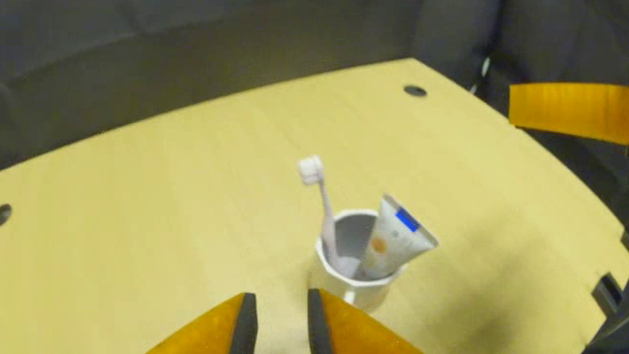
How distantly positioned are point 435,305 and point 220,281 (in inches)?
10.18

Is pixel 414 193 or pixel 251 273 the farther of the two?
pixel 414 193

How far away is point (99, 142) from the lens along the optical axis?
1.650ft

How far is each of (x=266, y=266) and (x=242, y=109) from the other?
37.5cm

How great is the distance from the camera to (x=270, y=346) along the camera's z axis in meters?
0.28

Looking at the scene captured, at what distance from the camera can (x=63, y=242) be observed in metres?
0.33

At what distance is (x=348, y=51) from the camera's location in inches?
27.13

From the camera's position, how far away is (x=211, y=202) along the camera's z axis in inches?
16.38

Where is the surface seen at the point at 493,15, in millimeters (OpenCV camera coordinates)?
(527, -500, 653)

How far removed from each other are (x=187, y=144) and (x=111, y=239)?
0.755 feet

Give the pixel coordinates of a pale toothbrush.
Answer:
(324, 209)

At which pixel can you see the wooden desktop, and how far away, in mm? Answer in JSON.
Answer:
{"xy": [133, 248], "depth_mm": 345}

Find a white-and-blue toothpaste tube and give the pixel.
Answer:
(394, 244)

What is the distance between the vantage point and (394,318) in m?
0.32

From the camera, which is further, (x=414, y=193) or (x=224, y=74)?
(x=224, y=74)

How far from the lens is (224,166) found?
469 millimetres

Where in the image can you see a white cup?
(350, 285)

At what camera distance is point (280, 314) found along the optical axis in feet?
1.01

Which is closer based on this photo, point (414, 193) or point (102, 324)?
point (102, 324)

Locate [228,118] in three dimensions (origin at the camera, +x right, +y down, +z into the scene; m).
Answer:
(-0.162, -0.127, 0.565)

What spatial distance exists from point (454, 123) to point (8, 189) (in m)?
0.93
